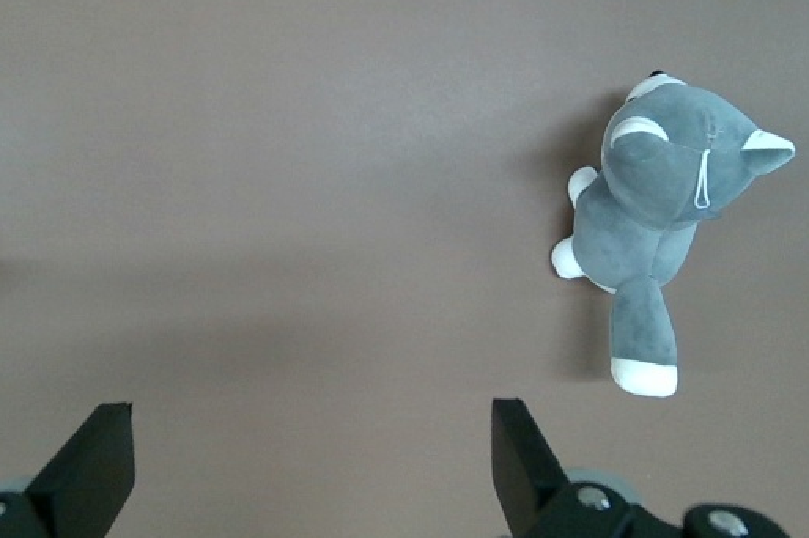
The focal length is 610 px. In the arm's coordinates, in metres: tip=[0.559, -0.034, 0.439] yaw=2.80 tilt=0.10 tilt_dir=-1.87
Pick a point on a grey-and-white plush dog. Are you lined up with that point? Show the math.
Grey-and-white plush dog: pixel (658, 203)
Spot straight below the gripper: (340, 242)
Gap right in the image ≈ 0.254 m
Gap up in the image ≈ 0.040 m
Image right, in the arm's axes = (cos(yaw), sin(yaw)) = (cos(2.80), sin(2.80)) = (-0.942, 0.335)
Image up, in the arm's axes = (-sin(yaw), cos(yaw)) = (-0.335, -0.942)
Move = gap right × image right + gap up × image up = 0.254 × (-0.942, 0.335) + 0.040 × (-0.335, -0.942) = (-0.253, 0.047) m
Target = tip + move = (0.559, -0.034) + (-0.253, 0.047) = (0.306, 0.013) m
Distance to move = √((-0.253)² + 0.047²) = 0.257 m
Lined up (within 0.02 m)? 0.257 ≥ 0.02, so no
